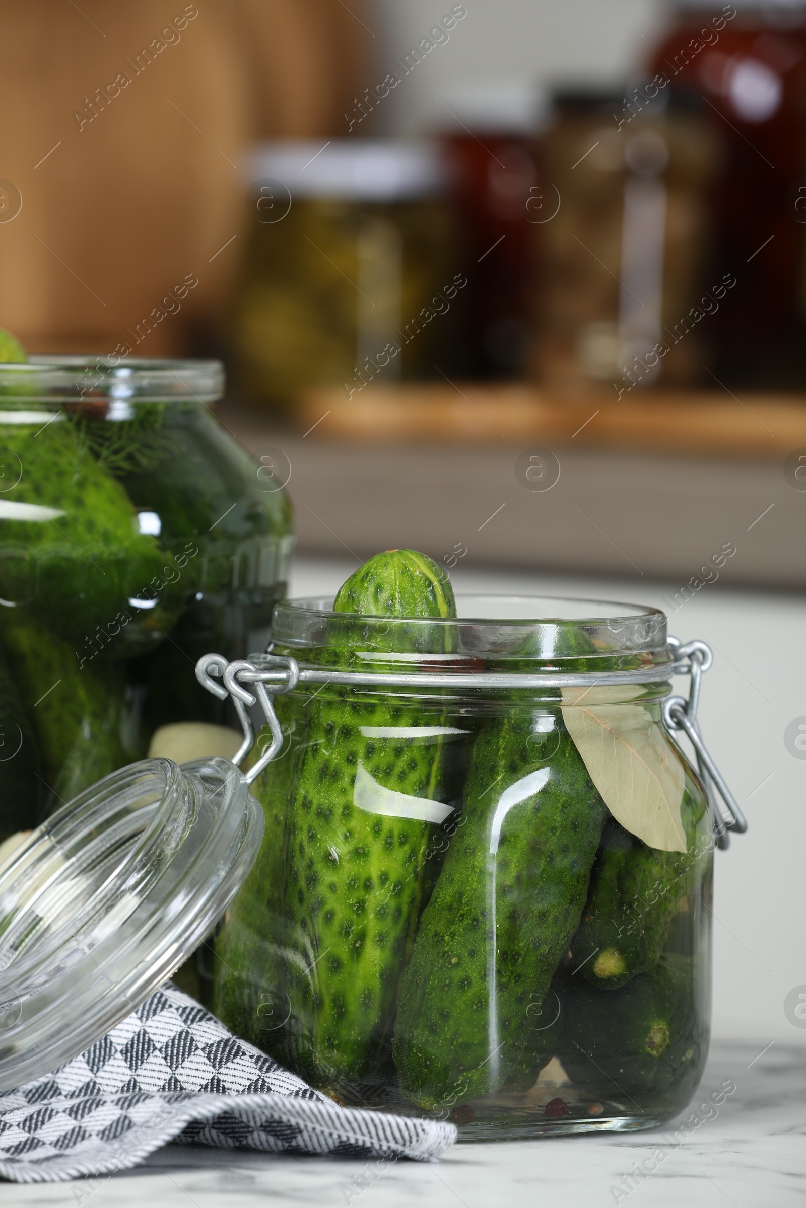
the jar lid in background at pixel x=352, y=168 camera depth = 44.1 in.
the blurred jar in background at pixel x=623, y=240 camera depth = 42.5 in.
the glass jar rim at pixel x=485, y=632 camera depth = 19.3 in.
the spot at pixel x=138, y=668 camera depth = 22.3 in.
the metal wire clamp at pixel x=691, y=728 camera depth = 20.8 in.
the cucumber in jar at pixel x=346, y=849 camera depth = 19.3 in.
